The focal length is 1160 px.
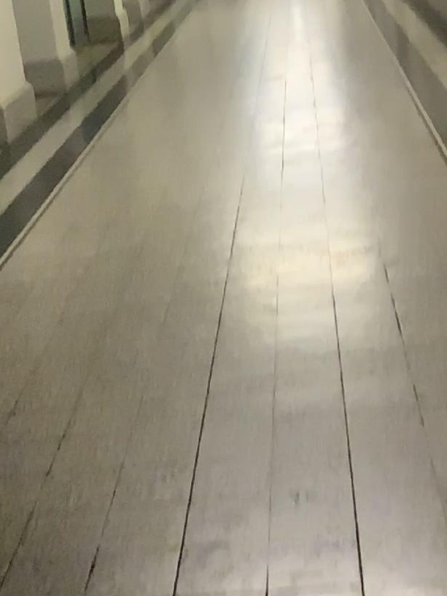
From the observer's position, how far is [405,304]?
402cm

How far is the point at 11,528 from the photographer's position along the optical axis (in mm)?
2934

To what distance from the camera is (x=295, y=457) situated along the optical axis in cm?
310

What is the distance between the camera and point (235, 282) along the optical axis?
4446mm

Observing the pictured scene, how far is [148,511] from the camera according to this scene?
2929 millimetres

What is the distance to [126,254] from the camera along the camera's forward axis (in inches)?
195

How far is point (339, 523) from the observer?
2.78 m

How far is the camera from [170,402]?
138 inches

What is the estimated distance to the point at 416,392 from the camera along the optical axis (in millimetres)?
3376
